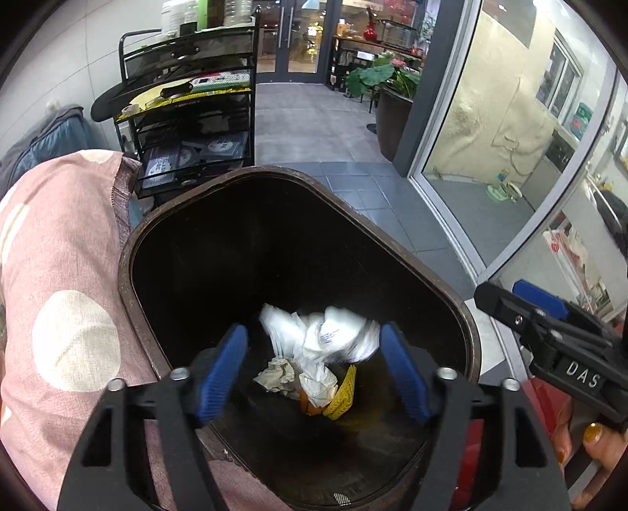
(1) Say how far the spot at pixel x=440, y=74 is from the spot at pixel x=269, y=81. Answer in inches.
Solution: 132.0
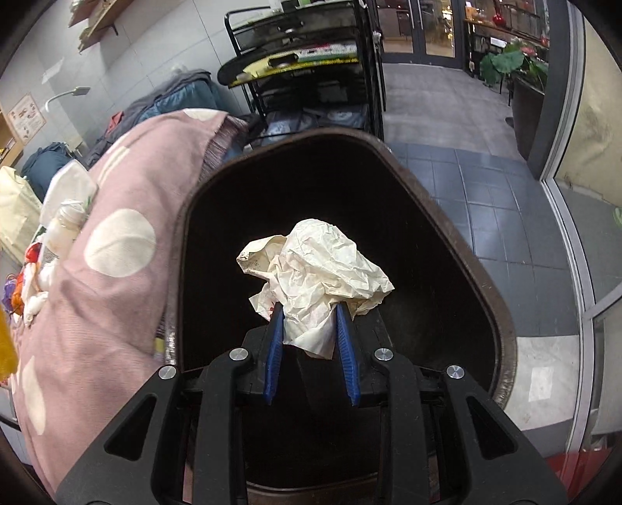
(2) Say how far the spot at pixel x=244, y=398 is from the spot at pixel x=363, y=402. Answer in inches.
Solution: 1.5
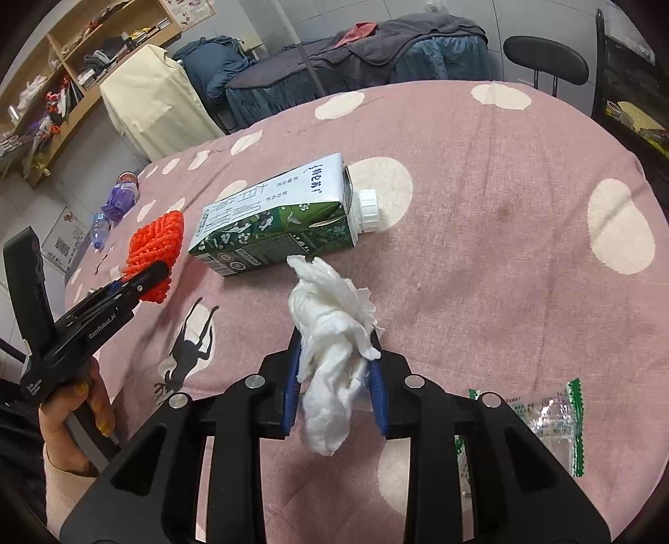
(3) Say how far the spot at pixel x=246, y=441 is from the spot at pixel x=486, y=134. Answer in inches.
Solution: 9.1
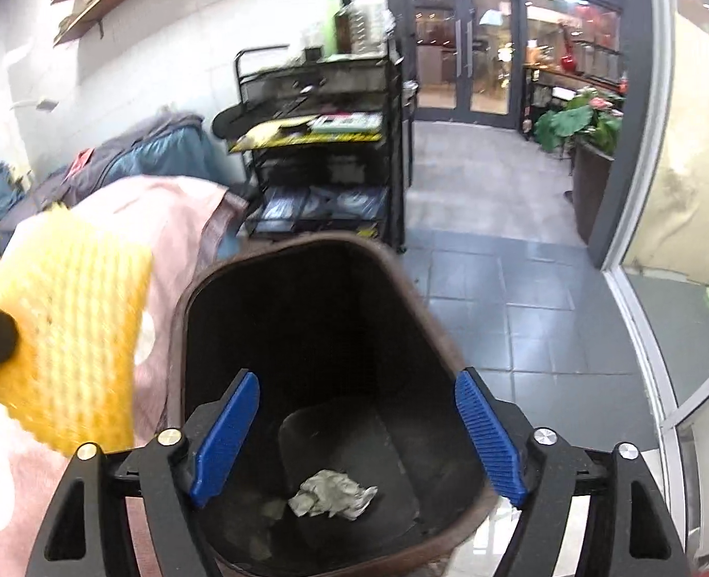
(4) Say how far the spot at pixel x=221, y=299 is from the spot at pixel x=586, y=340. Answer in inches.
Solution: 45.4
